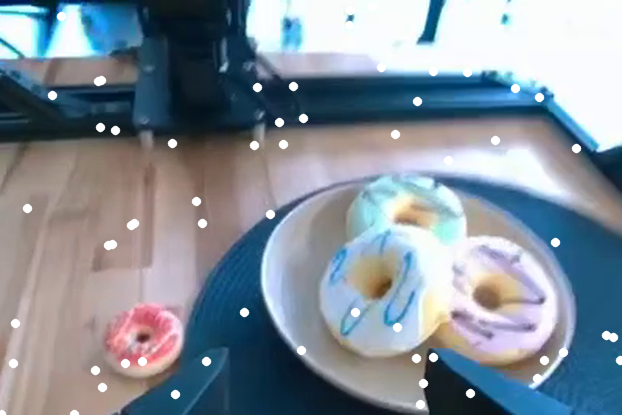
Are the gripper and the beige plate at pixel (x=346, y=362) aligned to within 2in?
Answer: nope
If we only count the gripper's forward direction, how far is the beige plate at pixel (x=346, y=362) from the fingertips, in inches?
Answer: 6.5in
